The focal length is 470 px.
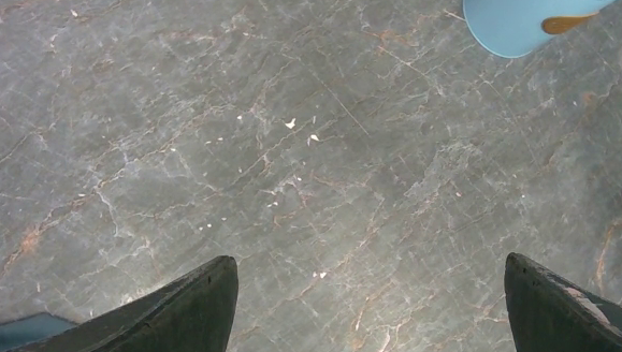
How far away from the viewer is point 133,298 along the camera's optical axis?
403 mm

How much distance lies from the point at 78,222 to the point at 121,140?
0.076 m

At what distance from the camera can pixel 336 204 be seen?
44.4 cm

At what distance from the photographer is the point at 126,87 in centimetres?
42.5

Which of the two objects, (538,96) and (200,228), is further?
(538,96)

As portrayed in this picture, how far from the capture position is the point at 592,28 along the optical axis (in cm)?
52.8

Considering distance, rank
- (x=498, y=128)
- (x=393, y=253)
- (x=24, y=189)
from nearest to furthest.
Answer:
(x=24, y=189) < (x=393, y=253) < (x=498, y=128)

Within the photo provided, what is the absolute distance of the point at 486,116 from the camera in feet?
1.592

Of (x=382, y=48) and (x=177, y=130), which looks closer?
(x=177, y=130)

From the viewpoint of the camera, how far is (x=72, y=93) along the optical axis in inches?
16.40

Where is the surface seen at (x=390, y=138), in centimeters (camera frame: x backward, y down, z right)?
(-46.2, -3.7, 8.1)

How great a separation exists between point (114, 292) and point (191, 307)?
32.2 cm

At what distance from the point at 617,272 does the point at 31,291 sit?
0.584m

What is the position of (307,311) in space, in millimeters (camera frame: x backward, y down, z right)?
(-425, 125, -2)

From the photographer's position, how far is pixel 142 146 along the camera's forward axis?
1.379ft

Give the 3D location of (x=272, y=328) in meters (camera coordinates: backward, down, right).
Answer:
(-0.418, 0.138, -0.034)

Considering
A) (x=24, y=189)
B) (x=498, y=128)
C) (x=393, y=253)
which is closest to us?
(x=24, y=189)

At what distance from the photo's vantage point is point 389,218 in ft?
1.480

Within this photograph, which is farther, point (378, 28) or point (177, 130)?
point (378, 28)

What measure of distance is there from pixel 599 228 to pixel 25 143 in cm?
57.4

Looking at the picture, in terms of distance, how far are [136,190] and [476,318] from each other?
1.131ft

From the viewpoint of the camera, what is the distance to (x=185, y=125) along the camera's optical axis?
429 mm

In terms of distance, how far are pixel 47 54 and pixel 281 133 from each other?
0.650 ft
